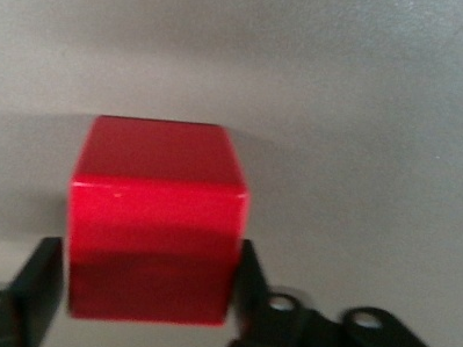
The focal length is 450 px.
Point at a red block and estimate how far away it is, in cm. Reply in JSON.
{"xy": [157, 222], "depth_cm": 12.5}
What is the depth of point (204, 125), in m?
0.17
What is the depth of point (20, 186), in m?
0.17
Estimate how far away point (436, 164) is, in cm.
17.5
